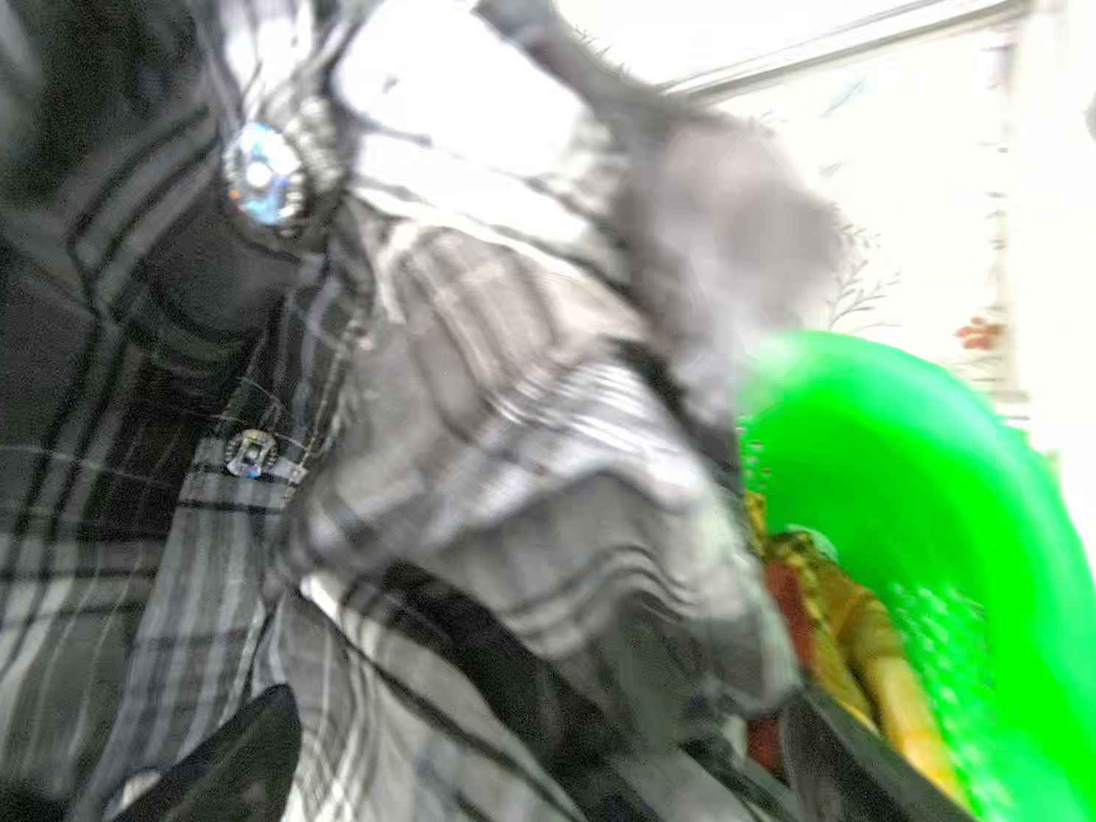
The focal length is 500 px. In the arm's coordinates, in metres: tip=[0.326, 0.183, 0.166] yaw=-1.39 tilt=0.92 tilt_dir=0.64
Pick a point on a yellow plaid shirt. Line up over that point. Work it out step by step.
Yellow plaid shirt: pixel (851, 611)
Going straight down, the gripper lands at: (726, 661)
Gap right in the image ~ 0.052 m
Gap up in the image ~ 0.020 m
Image right, in the arm's axes = (cos(yaw), sin(yaw)) = (cos(-1.39), sin(-1.39)) = (0.180, -0.984)
Image up, in the arm's axes = (-sin(yaw), cos(yaw)) = (0.984, 0.180)
Move = gap right * image right + gap up * image up = 0.052 * (0.180, -0.984) + 0.020 * (0.984, 0.180) = (0.029, -0.048) m
New position = tip + move = (0.326, 0.183) + (0.029, -0.048) = (0.355, 0.135) m
Distance to move = sqrt(0.029**2 + (-0.048)**2) = 0.056 m
Lined up before the move (within 0.02 m)? 0.056 >= 0.02, so no
